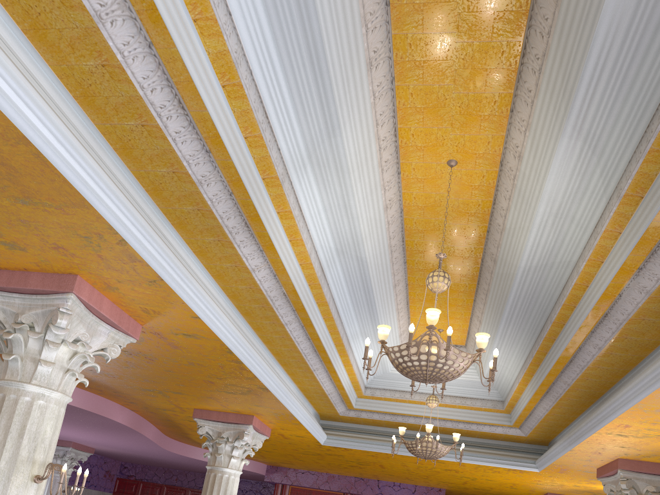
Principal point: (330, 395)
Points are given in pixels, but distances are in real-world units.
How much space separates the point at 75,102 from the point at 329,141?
1796 mm

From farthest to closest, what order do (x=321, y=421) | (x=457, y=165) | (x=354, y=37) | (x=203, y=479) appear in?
(x=203, y=479)
(x=321, y=421)
(x=457, y=165)
(x=354, y=37)

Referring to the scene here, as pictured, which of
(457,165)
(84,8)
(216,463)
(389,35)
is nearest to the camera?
(84,8)

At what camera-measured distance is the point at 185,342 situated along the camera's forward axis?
5680 millimetres

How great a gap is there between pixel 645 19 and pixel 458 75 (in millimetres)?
1388

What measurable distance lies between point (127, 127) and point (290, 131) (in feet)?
3.89

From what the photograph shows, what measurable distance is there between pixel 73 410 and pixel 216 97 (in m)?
7.32

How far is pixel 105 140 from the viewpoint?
359cm

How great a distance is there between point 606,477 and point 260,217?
22.6ft

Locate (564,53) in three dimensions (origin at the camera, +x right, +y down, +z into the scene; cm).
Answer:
(143, -210, 338)

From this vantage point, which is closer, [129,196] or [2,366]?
[129,196]

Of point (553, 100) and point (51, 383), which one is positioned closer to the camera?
point (553, 100)

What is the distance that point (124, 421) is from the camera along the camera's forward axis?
10.0 m

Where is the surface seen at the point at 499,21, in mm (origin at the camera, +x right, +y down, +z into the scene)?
(1105, -2444, 3604)

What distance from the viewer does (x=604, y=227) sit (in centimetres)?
418

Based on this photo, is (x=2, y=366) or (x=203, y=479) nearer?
(x=2, y=366)

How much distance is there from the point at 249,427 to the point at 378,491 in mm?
6922

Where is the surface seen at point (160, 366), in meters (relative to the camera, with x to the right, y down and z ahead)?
(-2.08, -0.36, 6.77)

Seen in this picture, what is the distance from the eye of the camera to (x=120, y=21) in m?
2.75

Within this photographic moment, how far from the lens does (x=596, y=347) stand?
5638mm

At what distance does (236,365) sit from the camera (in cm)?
620

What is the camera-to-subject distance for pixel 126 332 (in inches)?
204

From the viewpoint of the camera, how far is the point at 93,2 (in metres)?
2.63
